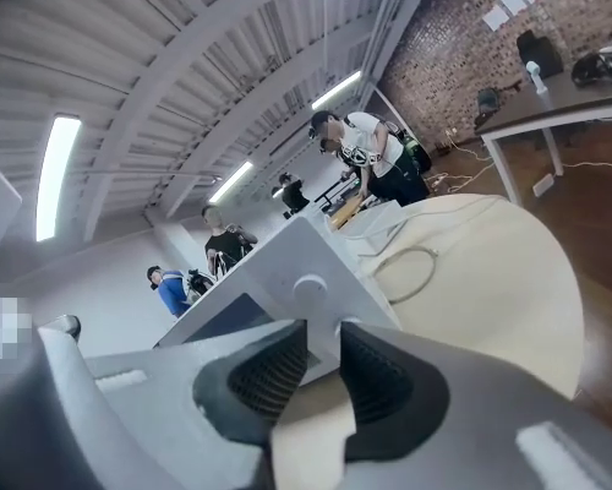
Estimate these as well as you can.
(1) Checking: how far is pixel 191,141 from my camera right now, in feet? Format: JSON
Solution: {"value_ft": 7.7}
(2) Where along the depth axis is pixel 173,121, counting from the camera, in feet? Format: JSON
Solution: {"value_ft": 5.8}
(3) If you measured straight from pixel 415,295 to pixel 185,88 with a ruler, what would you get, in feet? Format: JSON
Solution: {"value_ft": 8.7}
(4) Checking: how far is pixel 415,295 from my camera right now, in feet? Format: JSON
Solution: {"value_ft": 1.0}
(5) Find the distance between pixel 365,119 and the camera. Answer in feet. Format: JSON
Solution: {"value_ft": 3.9}
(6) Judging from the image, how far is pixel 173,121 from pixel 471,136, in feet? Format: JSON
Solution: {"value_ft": 14.9}
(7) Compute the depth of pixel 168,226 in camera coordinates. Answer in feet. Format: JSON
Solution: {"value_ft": 9.8}
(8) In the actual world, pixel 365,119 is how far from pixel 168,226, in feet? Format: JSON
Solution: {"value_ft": 11.5}
